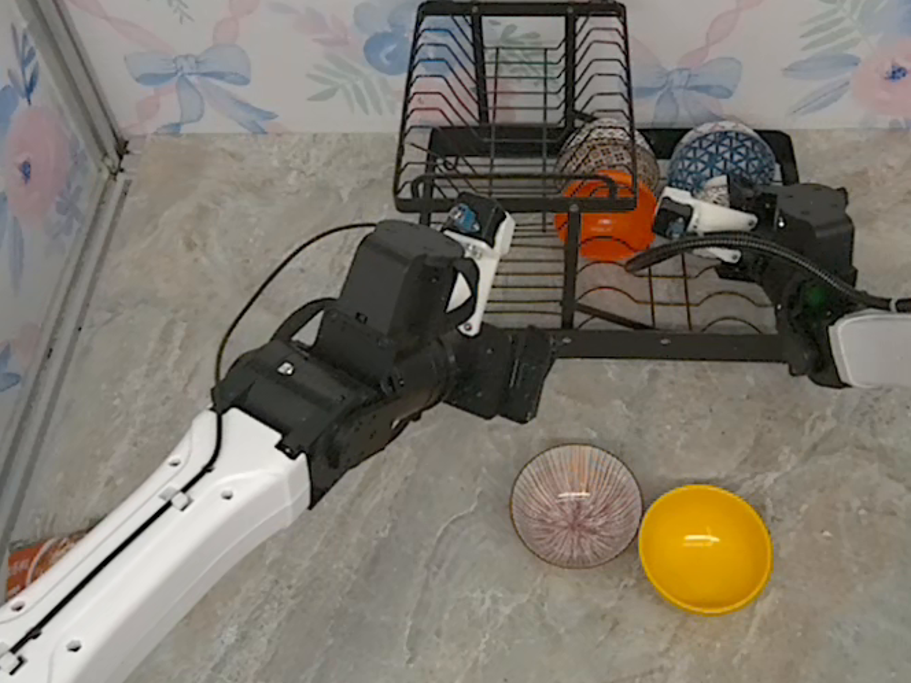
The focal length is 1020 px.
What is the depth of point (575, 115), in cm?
113.2
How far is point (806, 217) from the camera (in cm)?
84.3
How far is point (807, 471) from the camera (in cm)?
96.4
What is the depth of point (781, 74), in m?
1.201
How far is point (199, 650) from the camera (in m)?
0.857
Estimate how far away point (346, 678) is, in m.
0.842
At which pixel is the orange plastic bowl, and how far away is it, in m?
(601, 188), 0.837 m
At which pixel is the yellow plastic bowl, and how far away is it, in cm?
(707, 547), 88.0 cm
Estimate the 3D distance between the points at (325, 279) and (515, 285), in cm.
20.5
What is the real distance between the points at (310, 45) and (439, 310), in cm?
63.3
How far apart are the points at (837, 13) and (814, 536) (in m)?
0.568
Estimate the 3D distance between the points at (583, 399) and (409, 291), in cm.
45.4
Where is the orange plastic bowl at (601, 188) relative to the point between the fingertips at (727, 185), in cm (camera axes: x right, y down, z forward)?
-14.4, 1.7, -22.3
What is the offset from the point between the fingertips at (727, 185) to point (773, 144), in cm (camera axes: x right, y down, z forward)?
5.9, -4.8, 5.3
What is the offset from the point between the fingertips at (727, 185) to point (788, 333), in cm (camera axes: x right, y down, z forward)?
1.3, 13.7, -20.5
